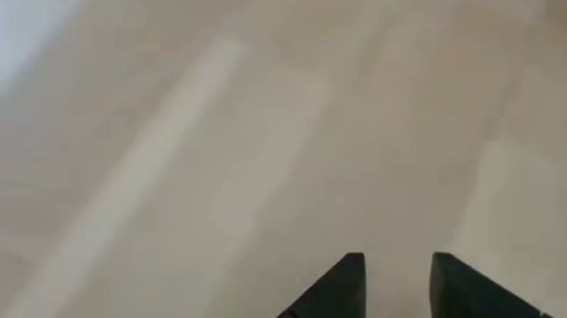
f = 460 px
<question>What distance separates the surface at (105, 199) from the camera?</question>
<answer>0.136 m.</answer>
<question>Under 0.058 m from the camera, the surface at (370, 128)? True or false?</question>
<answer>False.</answer>
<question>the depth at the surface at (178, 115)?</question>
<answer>0.146 m.</answer>
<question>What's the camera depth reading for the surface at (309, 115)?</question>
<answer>0.143 m.</answer>
